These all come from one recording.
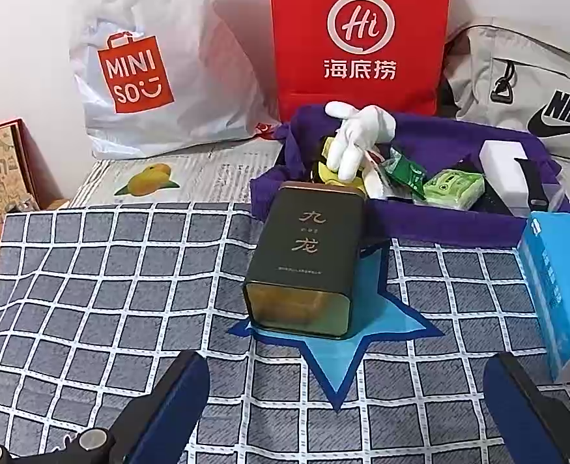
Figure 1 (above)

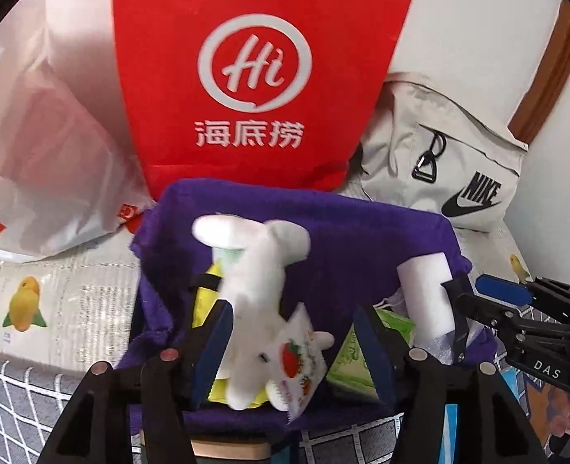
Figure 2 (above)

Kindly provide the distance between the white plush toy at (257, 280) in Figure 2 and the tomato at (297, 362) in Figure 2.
~5.7 cm
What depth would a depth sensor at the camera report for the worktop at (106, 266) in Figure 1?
It's roughly 38.4 cm from the lens.
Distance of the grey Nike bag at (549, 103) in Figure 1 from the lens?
I'd estimate 45.5 cm.
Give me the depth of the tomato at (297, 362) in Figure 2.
Roughly 13.7 cm from the viewpoint.
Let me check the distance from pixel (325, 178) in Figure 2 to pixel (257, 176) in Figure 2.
About 7.6 cm, straight-line.
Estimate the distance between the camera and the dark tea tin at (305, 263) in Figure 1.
Depth: 29.1 cm.
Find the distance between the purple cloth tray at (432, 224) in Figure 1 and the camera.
The camera is 36.9 cm from the purple cloth tray at (432, 224) in Figure 1.
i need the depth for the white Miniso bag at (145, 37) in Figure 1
It's about 39.7 cm away.
